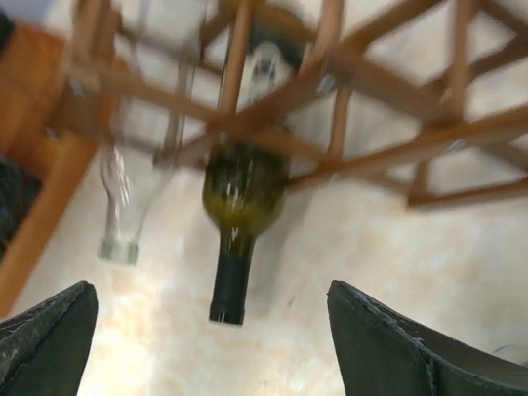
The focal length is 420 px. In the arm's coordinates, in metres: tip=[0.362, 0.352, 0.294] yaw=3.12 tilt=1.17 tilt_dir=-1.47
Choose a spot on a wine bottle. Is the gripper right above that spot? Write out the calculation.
Wine bottle: at (248, 172)
Spot straight below the gripper: (298, 330)
Offset right in the picture: about -0.024 m
Offset up in the picture: about 0.124 m
Picture right, in the arm's axes = (cos(yaw), sin(yaw)) = (cos(3.12), sin(3.12)) = (-1.000, 0.022)
Picture up, in the arm's axes = (-sin(yaw), cos(yaw)) = (-0.022, -1.000)
Move = offset right * picture right + offset up * picture up = -0.024 * (-1.000, 0.022) + 0.124 * (-0.022, -1.000) = (0.021, -0.125) m
Goal = tip + move = (0.362, 0.352) + (0.021, -0.125) = (0.383, 0.227) m
Distance to move = sqrt(0.021^2 + (-0.125)^2) = 0.127 m
Lined up (within 0.02 m)? 0.127 >= 0.02, so no
